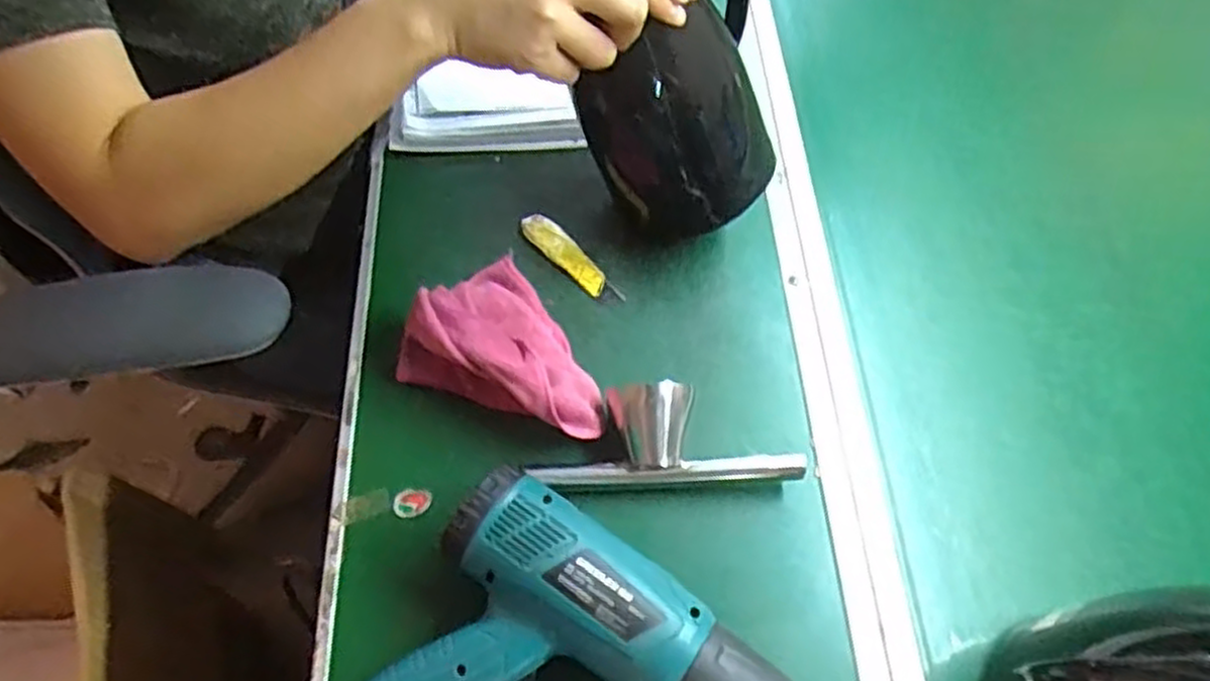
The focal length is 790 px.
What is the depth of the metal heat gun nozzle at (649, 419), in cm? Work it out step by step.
Edge pixels: (658, 381), (657, 469)
Real size parallel to the image plane ≈ 6.0 cm
Size in pixels = √((658 - 657)² + (469 - 381)²) = 88 px
Distance from the camera = focal length × real size / size in pixels = 790 × 6.0 / 88 = 53.9 cm
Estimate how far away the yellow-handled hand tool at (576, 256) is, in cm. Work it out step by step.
Edge pixels: (528, 215), (620, 301)
Real size parallel to the image plane ≈ 10.1 cm
Size in pixels = √((620 - 528)² + (301 - 215)²) = 126 px
Distance from the camera = focal length × real size / size in pixels = 790 × 10.1 / 126 = 63.3 cm
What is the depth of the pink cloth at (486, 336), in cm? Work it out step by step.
Edge pixels: (403, 331), (602, 395)
Real size parallel to the image plane ≈ 15.0 cm
Size in pixels = √((602 - 403)² + (395 - 331)²) = 209 px
Distance from the camera = focal length × real size / size in pixels = 790 × 15.0 / 209 = 56.7 cm
